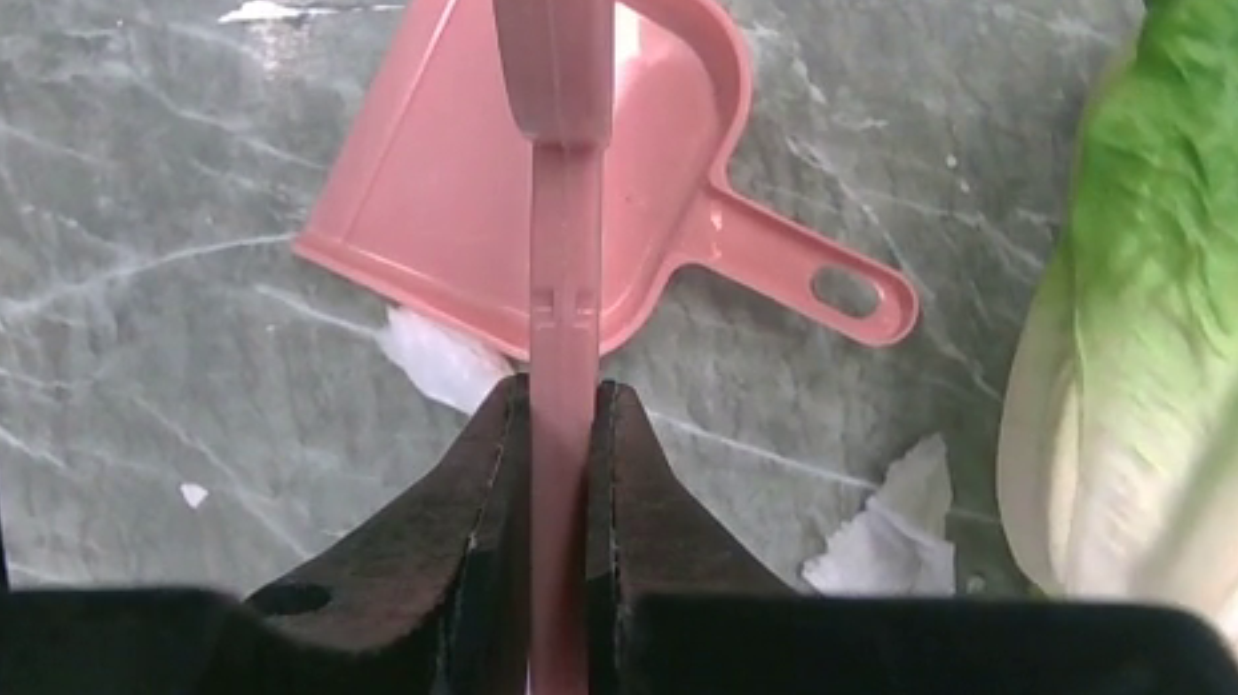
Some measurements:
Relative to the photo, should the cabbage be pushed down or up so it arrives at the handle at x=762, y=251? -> up
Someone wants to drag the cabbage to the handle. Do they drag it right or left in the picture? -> left
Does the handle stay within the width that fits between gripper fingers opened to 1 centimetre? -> no
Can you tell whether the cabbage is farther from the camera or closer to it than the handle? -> closer
